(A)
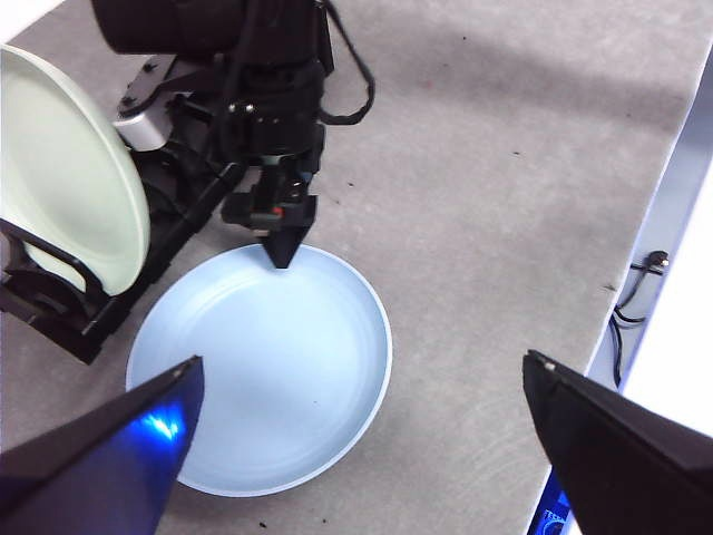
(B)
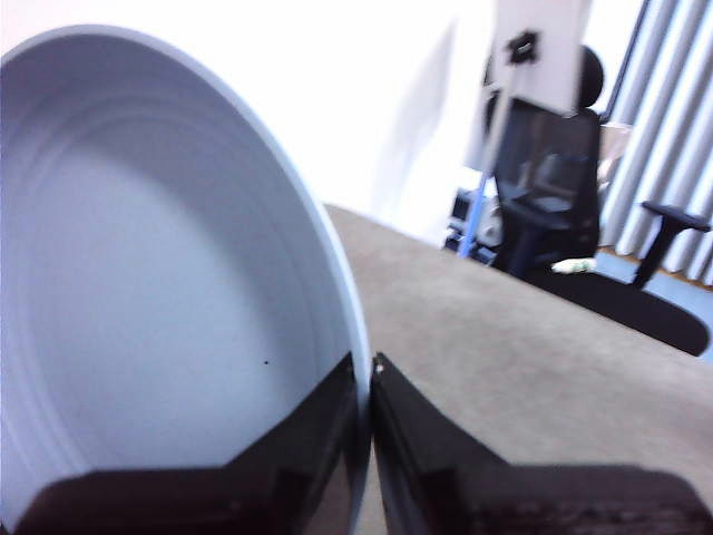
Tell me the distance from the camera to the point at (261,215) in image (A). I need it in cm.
37.5 cm
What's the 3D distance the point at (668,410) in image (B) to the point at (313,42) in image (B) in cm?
71.0 cm
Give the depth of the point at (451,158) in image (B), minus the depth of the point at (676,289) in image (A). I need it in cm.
103.4 cm
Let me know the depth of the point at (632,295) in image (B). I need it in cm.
153.7 cm
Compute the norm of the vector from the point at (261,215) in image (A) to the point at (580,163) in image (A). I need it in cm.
30.9 cm
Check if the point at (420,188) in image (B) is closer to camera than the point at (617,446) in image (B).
no
